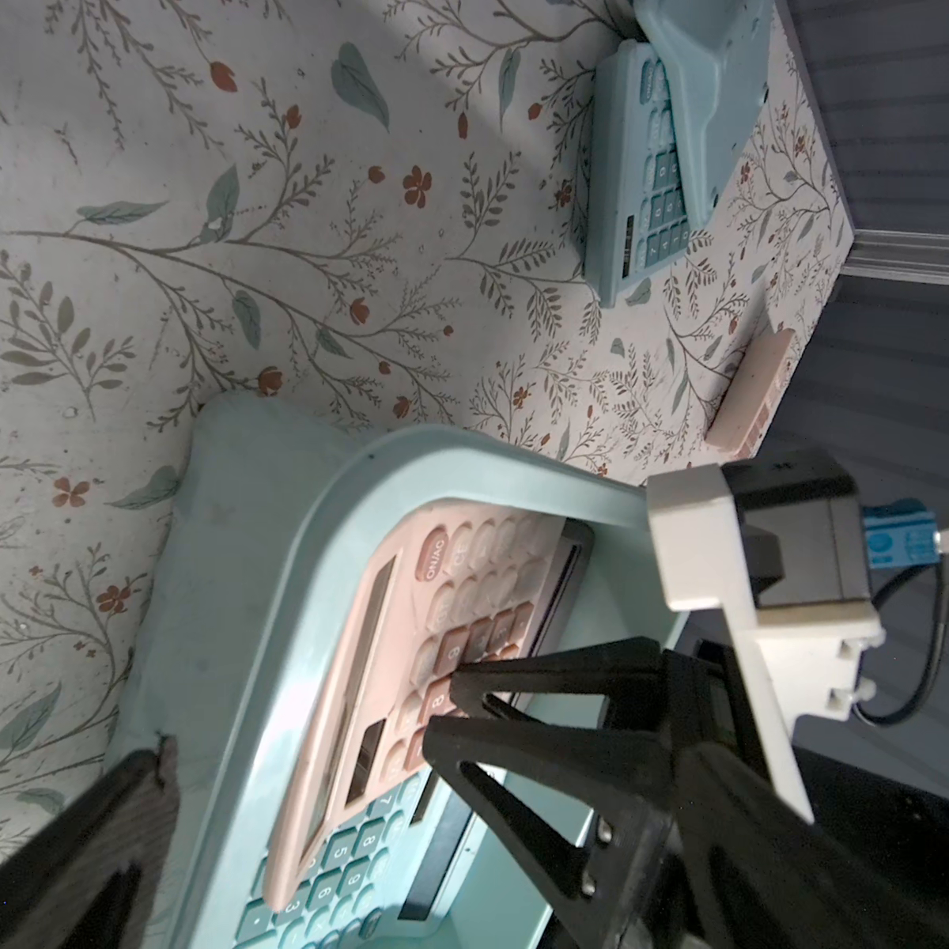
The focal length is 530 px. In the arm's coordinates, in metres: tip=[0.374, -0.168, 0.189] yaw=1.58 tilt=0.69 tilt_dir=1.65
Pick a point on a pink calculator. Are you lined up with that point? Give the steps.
Pink calculator: at (458, 578)
Going straight down, the gripper lands at: (148, 464)
Offset right in the picture: about 0.072 m
Offset up in the picture: about -0.027 m
Picture right, in the arm's axes = (cos(yaw), sin(yaw)) = (cos(1.58), sin(1.58)) = (-0.009, 1.000)
Picture up, in the arm's axes = (-sin(yaw), cos(yaw)) = (-1.000, -0.009)
Move = offset right * picture right + offset up * picture up = 0.072 * (-0.009, 1.000) + (-0.027) * (-1.000, -0.009) = (0.026, 0.072) m
Goal = tip + move = (0.374, -0.168) + (0.026, 0.072) = (0.400, -0.096) m
Length of the move = sqrt(0.026^2 + 0.072^2) = 0.077 m
Lined up (within 0.02 m)? 0.077 >= 0.02, so no
